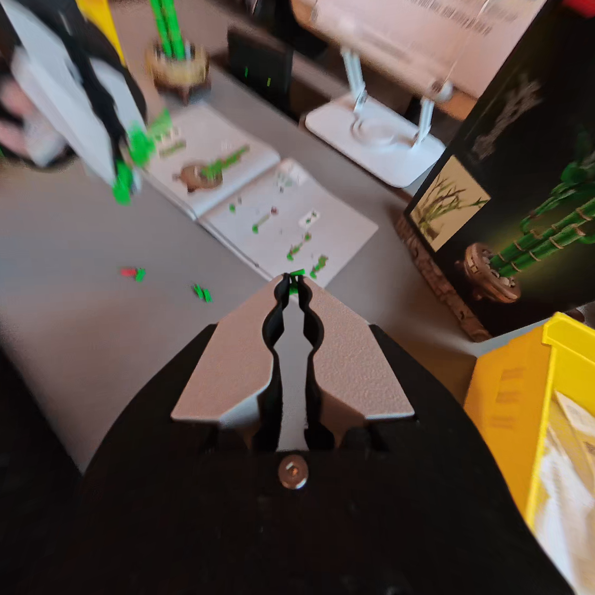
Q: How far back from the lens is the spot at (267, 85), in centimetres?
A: 48.2
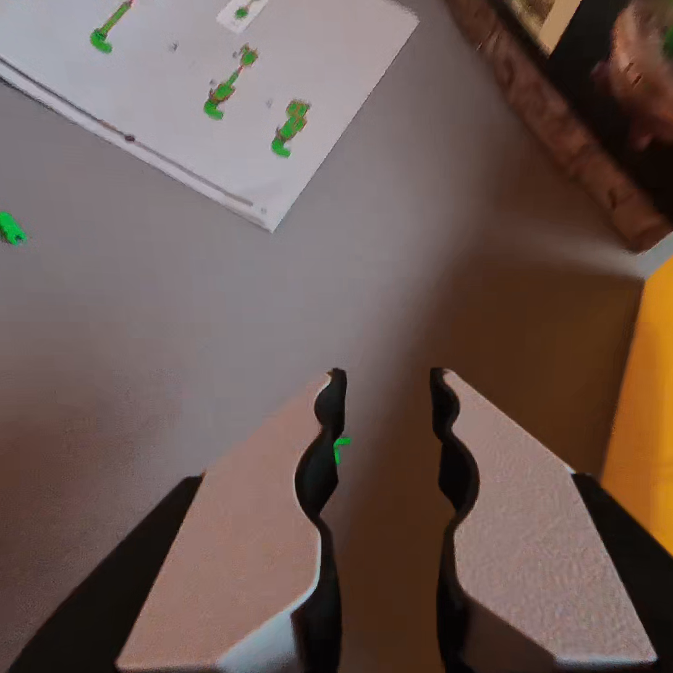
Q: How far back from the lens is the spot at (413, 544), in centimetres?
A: 21.2
